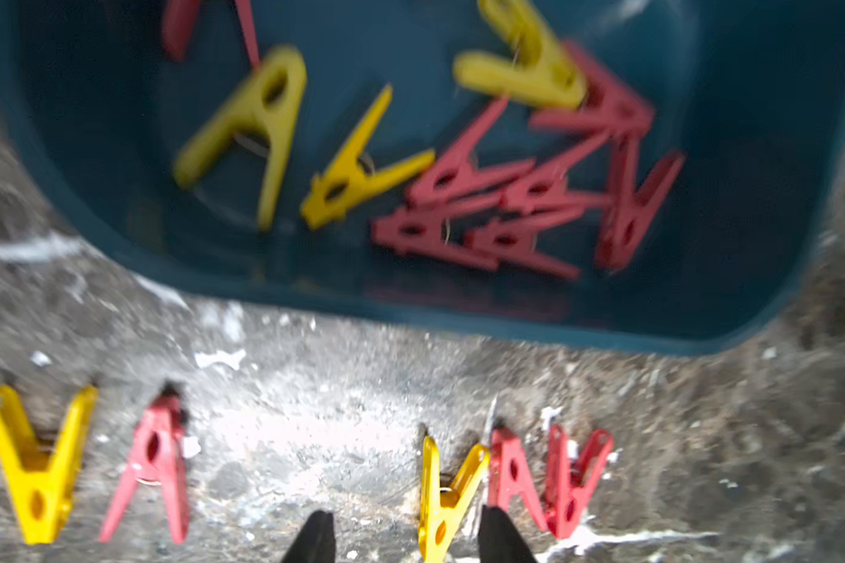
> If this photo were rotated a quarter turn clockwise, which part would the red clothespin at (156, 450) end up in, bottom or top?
Top
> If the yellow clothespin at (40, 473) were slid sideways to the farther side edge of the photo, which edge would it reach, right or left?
Right
